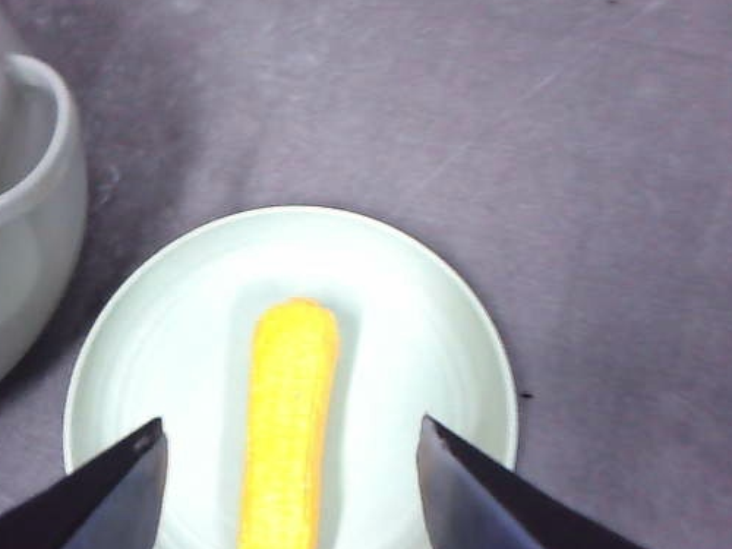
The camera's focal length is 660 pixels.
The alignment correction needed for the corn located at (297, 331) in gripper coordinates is 0.1 inches right and 1.6 inches down.
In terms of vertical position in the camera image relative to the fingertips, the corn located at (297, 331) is further up.
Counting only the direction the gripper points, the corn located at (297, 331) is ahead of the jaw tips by 5.9 inches.
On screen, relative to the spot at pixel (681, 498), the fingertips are higher.
